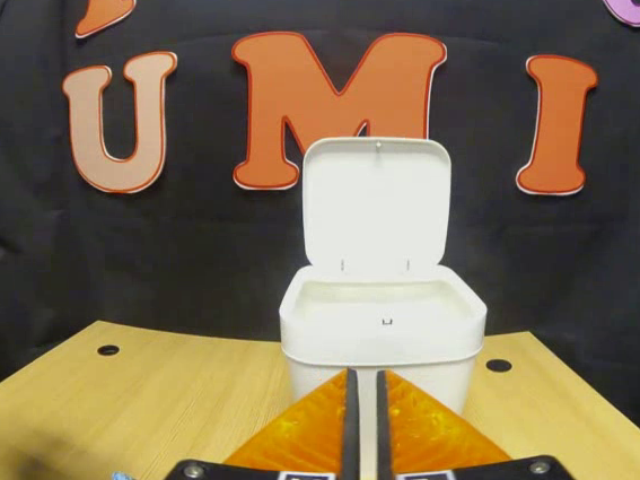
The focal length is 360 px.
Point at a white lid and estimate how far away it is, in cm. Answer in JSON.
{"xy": [375, 179], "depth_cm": 44.0}
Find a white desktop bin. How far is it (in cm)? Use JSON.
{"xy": [370, 286], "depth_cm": 43.8}
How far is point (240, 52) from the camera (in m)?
0.522
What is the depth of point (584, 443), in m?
0.343
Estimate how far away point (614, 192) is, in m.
0.606
